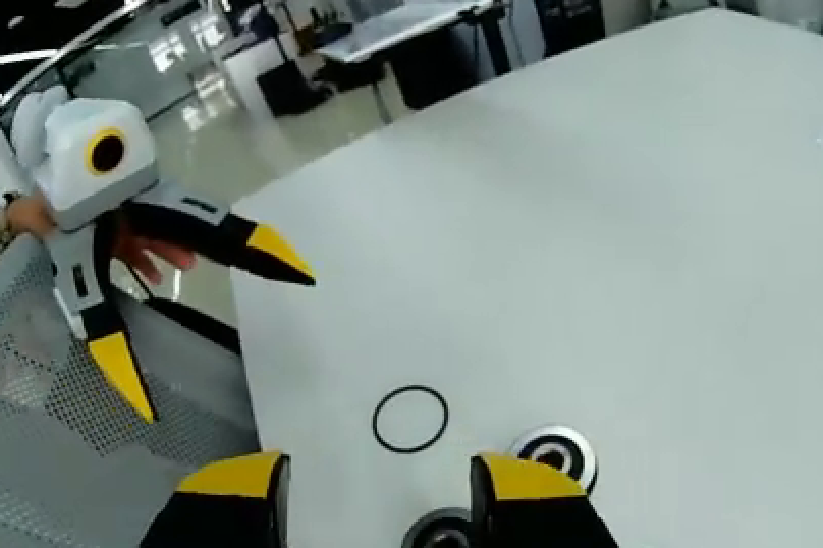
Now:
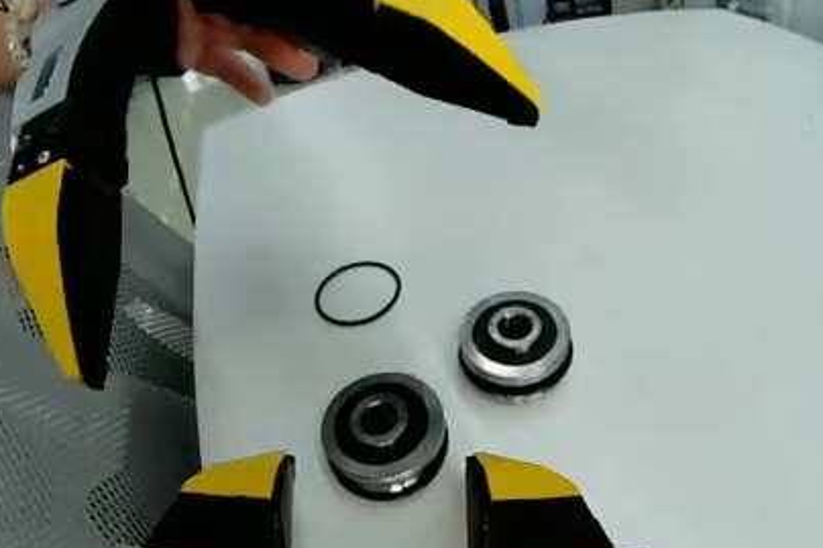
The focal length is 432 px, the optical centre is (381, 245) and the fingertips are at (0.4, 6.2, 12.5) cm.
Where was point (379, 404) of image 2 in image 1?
[446, 537]
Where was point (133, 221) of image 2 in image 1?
[169, 345]
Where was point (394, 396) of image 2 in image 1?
[456, 531]
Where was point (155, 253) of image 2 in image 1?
[201, 373]
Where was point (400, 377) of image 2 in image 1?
[459, 512]
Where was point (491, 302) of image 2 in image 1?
[530, 437]
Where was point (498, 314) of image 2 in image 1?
[536, 451]
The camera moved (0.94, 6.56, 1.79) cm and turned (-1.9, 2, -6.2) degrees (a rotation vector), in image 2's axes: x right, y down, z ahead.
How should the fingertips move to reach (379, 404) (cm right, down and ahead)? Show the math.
Match in image 1: (446, 537)
Lens distortion: too large to triangulate
Depth ≈ 13.6 cm
Right of the camera ≈ 0.0 cm
Down from the camera ≈ 5.2 cm
From the fingertips = (right, down, depth) - fingertips = (0.0, 5.2, 13.6) - (0.4, 6.2, 12.5) = (-0.4, -1.0, 1.1) cm
If I closed now, would that point be between the fingertips? maybe
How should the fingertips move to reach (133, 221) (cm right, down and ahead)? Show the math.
Match in image 1: (169, 345)
Lens distortion: too large to triangulate
Depth ≈ 26.4 cm
Right of the camera ≈ -17.2 cm
Down from the camera ≈ -1.7 cm
From the fingertips = (right, down, depth) - fingertips = (-17.2, -1.7, 26.4) - (0.4, 6.2, 12.5) = (-17.6, -7.9, 13.9) cm
If I closed now, would that point be between the fingertips? no
